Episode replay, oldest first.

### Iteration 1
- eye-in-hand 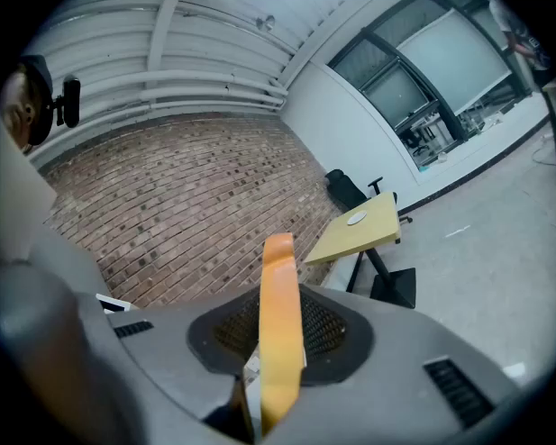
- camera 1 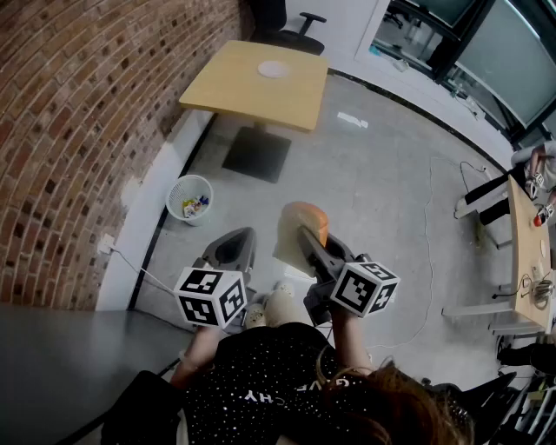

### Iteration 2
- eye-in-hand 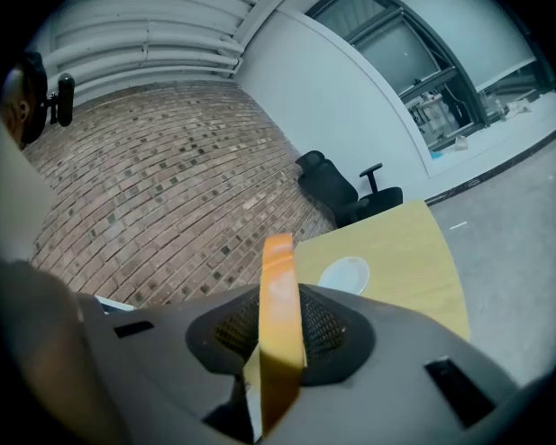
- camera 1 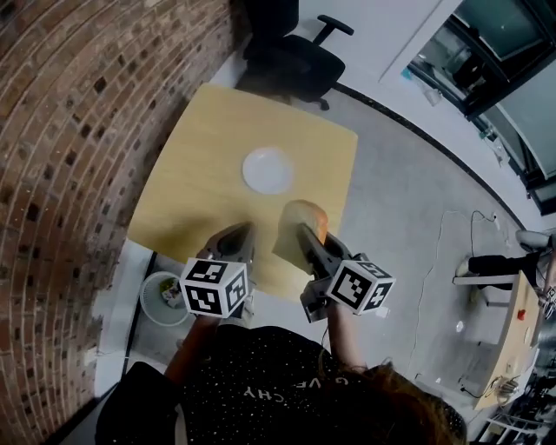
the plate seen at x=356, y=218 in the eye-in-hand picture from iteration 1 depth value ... 0.87 m
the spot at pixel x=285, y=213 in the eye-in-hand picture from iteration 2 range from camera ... 1.04 m
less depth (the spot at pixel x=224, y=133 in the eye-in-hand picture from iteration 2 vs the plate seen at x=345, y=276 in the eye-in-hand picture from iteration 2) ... the plate seen at x=345, y=276 in the eye-in-hand picture from iteration 2
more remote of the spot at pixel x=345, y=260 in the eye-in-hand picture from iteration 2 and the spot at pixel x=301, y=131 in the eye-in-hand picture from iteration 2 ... the spot at pixel x=301, y=131 in the eye-in-hand picture from iteration 2
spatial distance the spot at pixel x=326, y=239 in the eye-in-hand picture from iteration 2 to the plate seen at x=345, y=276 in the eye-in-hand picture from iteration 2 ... 0.26 m
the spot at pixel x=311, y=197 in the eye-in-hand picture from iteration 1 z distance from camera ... 1.58 m
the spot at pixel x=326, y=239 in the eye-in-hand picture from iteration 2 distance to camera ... 0.59 m
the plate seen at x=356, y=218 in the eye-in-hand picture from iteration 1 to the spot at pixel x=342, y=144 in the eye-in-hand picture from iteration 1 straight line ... 1.49 m
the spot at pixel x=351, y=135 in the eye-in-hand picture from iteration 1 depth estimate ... 1.60 m
